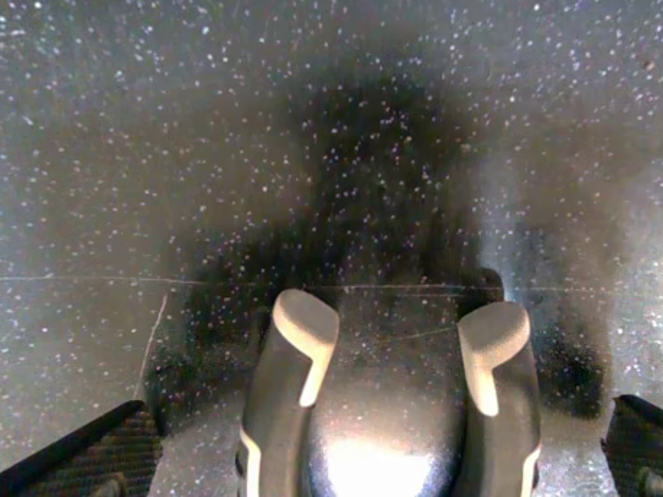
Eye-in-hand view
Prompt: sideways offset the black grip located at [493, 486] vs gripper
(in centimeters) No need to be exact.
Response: right by 2

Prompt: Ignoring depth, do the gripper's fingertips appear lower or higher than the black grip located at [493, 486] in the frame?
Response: higher

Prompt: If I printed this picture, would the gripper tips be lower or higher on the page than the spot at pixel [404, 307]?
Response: lower

